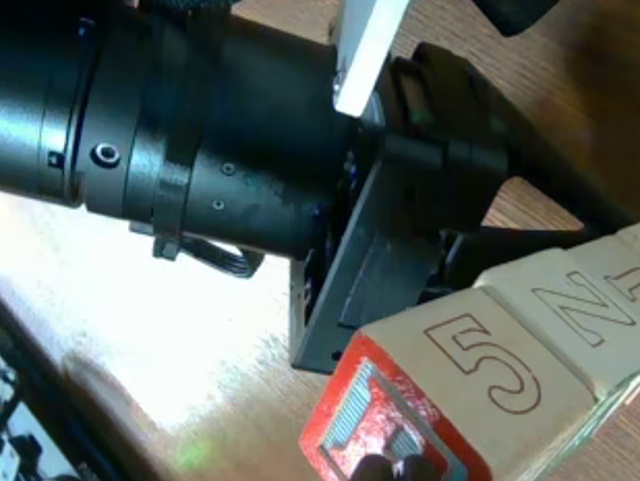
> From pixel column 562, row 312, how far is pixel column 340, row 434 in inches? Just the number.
2.0
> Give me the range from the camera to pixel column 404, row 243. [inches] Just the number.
5.7
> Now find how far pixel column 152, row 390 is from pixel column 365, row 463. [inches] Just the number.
12.4
